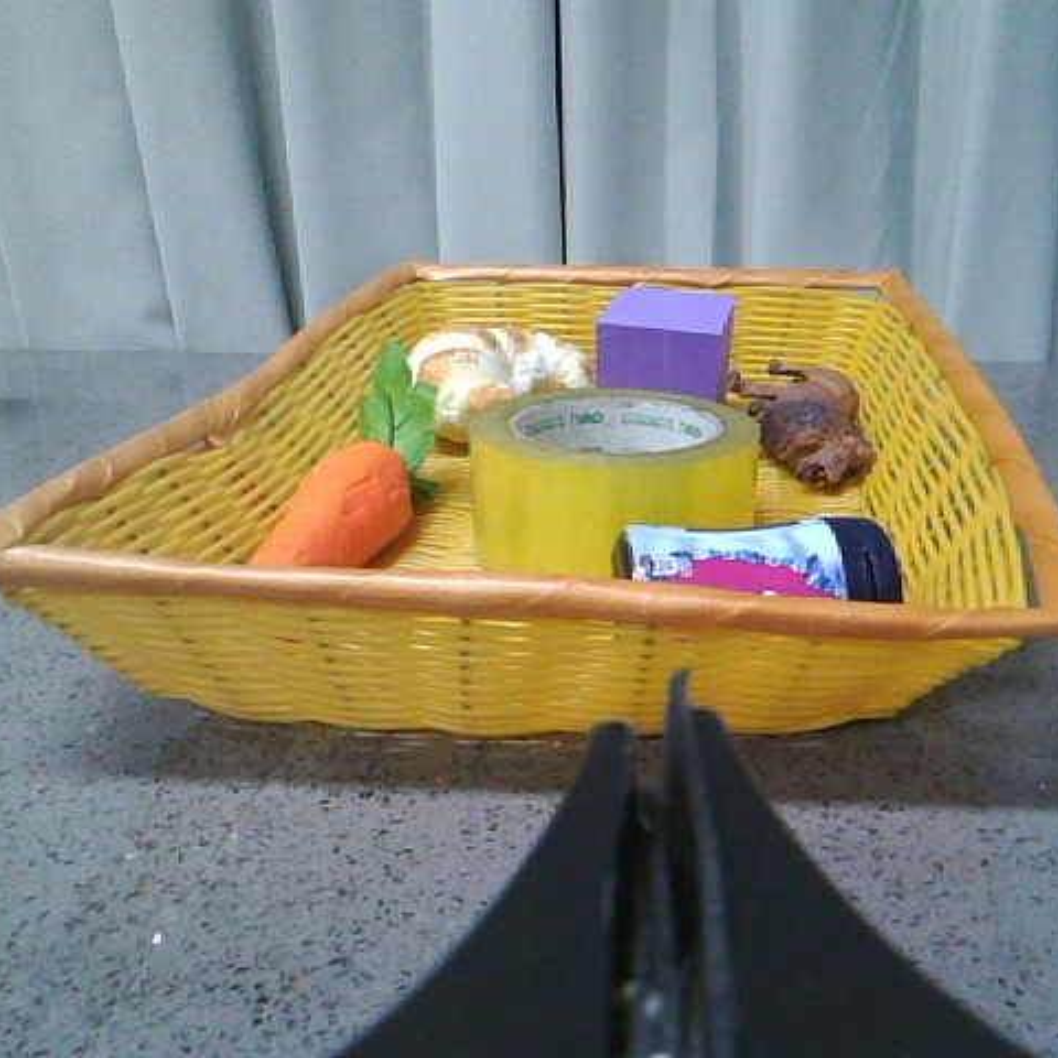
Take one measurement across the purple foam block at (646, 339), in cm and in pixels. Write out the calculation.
Actual size ≈ 6.2 cm
Endpoints: (599, 335), (730, 347)
Size in the image = sqrt((730 - 599)^2 + (347 - 335)^2) = 132 px
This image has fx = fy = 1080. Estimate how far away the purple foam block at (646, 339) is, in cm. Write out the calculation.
Depth = focal length * actual size / size in the image = 1080 * 6.2 / 132 = 50.7 cm
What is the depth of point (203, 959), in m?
0.23
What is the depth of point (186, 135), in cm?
73.0
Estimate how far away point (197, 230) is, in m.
0.75
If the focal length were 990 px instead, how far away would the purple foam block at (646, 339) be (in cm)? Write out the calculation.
Depth = focal length * actual size / size in the image = 990 * 6.2 / 132 = 46.5 cm
